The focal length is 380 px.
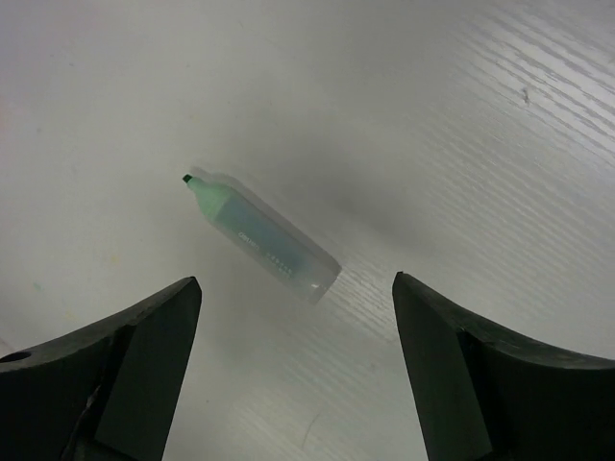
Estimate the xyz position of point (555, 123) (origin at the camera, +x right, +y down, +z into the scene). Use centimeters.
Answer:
(10.5, -4.7, 16.0)

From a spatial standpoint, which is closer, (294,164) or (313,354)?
(294,164)

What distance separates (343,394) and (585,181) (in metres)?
0.169

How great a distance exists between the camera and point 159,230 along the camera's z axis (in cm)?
24.5

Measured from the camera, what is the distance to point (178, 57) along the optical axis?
0.211 metres

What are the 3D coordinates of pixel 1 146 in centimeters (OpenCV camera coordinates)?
(-22.6, -6.4, 27.6)

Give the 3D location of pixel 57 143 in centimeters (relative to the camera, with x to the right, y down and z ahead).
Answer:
(-17.2, -6.1, 25.7)

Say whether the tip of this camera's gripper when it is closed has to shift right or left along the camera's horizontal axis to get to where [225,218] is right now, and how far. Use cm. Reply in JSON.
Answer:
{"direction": "left", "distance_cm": 4.4}

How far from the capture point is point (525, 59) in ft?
0.520

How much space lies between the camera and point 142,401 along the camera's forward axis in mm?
99

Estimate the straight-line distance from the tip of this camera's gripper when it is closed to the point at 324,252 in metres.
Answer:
0.063

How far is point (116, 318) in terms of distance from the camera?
101 mm

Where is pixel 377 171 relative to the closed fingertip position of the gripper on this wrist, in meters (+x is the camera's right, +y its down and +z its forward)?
(0.039, -0.050, 0.041)

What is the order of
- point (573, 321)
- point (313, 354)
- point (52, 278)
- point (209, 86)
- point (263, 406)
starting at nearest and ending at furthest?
point (573, 321), point (209, 86), point (313, 354), point (263, 406), point (52, 278)

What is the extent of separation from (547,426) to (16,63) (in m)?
0.334

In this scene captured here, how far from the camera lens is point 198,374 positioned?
265 millimetres

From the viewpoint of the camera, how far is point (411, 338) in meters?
0.126

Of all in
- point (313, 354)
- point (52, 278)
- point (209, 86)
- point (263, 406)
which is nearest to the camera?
point (209, 86)

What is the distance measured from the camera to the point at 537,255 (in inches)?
6.89

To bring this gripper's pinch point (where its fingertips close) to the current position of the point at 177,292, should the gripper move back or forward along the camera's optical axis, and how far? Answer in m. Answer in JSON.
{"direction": "back", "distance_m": 0.025}

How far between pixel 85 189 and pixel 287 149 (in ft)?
0.504

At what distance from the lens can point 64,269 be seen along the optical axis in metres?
0.285

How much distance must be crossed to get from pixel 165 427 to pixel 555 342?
17.6 centimetres

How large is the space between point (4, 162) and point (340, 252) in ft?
0.857

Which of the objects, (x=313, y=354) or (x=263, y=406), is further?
(x=263, y=406)

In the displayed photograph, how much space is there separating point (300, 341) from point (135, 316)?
0.466 feet
